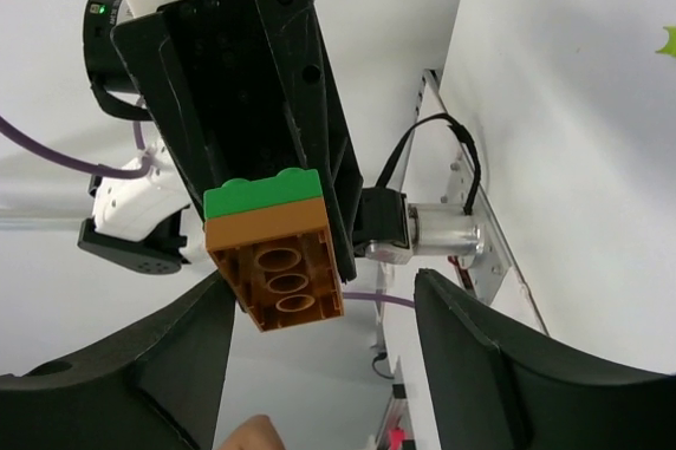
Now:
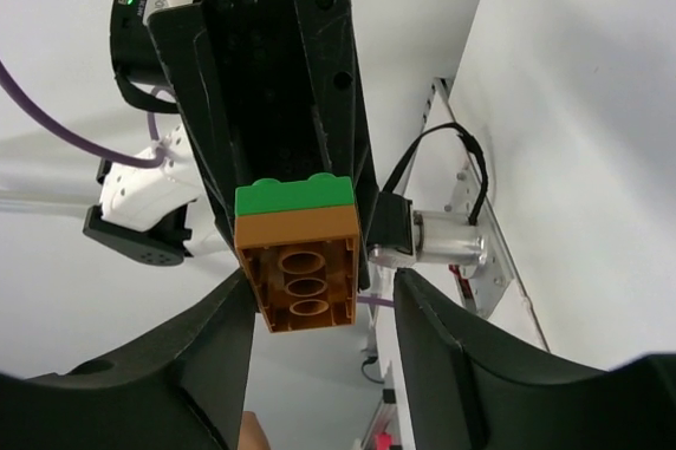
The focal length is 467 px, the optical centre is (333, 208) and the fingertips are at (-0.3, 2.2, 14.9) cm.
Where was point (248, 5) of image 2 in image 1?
[211, 8]
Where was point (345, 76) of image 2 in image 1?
[313, 69]
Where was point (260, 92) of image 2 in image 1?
[233, 94]
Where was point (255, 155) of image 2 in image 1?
[234, 157]
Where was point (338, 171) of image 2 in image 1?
[310, 165]
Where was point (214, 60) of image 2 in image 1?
[181, 67]
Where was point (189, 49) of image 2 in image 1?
[155, 58]
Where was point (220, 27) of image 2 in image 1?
[185, 33]
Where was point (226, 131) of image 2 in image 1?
[200, 136]
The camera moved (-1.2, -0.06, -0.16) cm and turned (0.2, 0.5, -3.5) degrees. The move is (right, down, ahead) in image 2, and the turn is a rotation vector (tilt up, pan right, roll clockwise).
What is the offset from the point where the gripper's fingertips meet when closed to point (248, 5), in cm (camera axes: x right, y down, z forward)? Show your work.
Same point in image 1: (211, 8)
Lens distortion: small
Corrected for the turn = (211, 8) rotated by (-0.2, -0.5, 3.5) degrees = (219, 2)
Shift in x = 219 − 248 = -29 px
Pixels from centre = 219 − 333 = -114 px
Depth = (focal length × move right − pixels from centre × move ahead) / shift = (467 × (-1.2) − (-114) × (-0.16)) / (-29) = (-560.4 − 18.24) / (-29) = -578.64 / (-29) = 20.0 cm
Right of the camera ≈ -3.7 cm
Down from the camera ≈ -8.8 cm
Offset = (right, down, depth) − fingertips = (-3.7, -8.8, 20.0) − (-0.3, 2.2, 14.9) = (-3.4, -11.0, 5.1) cm
Would closing now pinch that exact spot? no
